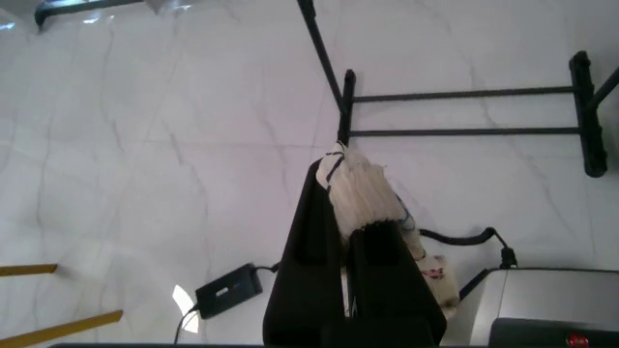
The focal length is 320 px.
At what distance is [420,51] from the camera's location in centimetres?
115.7

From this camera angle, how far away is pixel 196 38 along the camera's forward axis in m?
1.556

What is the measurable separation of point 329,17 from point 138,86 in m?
0.978

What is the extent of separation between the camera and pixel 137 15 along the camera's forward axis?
1.777 m

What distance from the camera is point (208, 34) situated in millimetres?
1539

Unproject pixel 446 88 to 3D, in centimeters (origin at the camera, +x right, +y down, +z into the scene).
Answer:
(47.6, -29.9, 107.0)

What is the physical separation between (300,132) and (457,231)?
623mm

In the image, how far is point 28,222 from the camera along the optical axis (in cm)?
138.7

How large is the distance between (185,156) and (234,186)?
0.289 metres

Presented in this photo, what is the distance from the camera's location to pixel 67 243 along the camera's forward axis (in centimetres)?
127.8

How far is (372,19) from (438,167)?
70.3 centimetres

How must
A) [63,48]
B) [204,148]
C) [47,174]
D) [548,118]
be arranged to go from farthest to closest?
[63,48] → [47,174] → [204,148] → [548,118]

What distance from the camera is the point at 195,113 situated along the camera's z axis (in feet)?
4.456

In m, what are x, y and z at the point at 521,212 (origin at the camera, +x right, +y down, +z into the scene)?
(0.594, 0.102, 0.862)

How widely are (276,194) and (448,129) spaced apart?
611 mm

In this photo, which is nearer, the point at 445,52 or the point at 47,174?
the point at 445,52

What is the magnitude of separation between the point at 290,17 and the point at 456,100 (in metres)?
0.837

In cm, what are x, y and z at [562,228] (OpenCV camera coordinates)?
(67.4, 14.1, 82.0)

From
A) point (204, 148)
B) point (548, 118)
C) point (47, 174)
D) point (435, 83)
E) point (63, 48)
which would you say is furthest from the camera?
point (63, 48)

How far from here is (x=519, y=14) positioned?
1.097 metres

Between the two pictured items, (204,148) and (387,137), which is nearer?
(387,137)

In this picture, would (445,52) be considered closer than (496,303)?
No

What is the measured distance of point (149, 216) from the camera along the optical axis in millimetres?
1212
